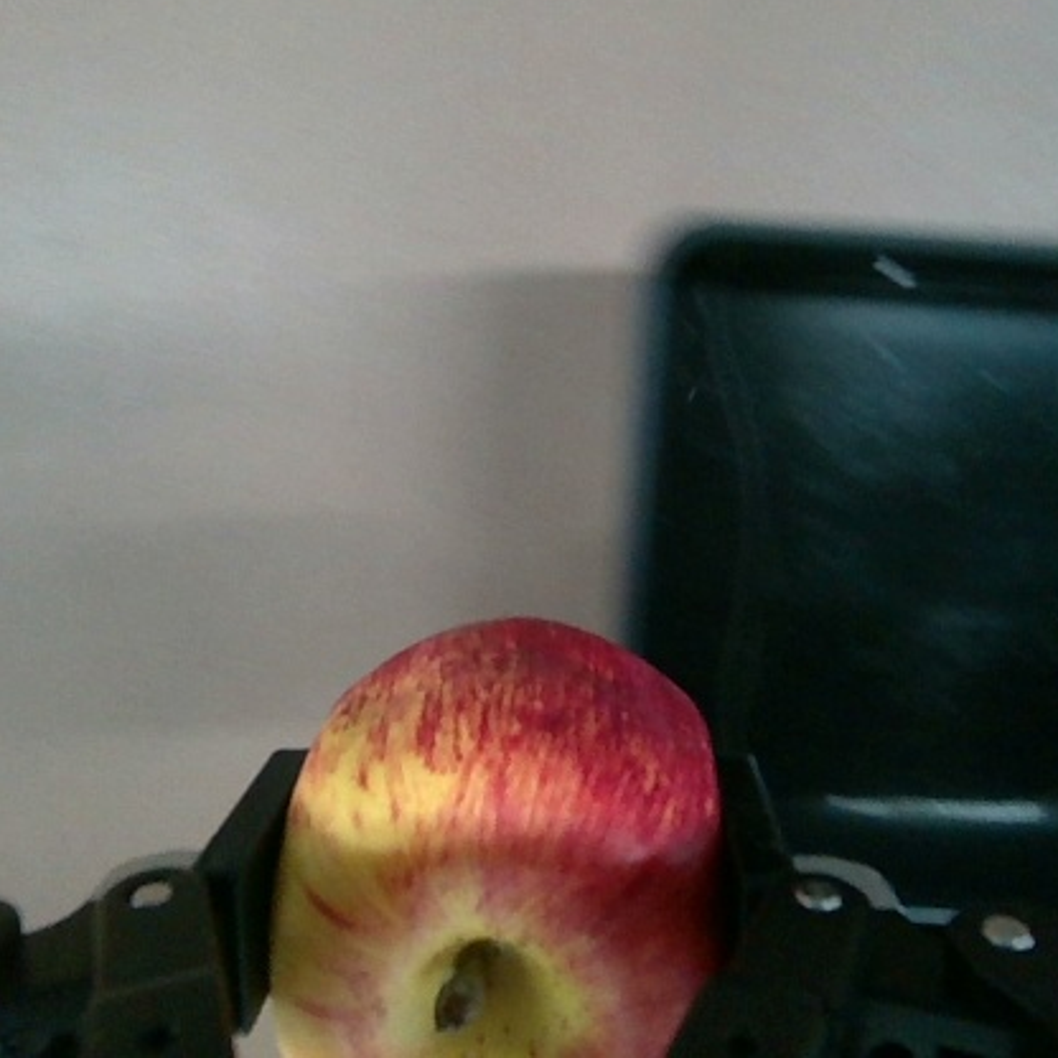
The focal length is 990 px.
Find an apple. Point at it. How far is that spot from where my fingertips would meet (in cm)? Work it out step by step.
Where the fingertips would meet: at (511, 831), depth ≈ 16.4 cm
Apple: at (504, 840), depth ≈ 12.3 cm
Forward = object depth - fingertip depth = 12.3 - 16.4 = -4.1 cm
Right of the fingertips ≈ 0.2 cm
Down from the fingertips ≈ -1.4 cm
Distance = √(forward² + right² + down²) = √((-4.1)² + 0.2² + (-1.4)²) = 4.3 cm
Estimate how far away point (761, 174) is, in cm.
30.3
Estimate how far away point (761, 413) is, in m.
0.315
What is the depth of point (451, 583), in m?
0.329
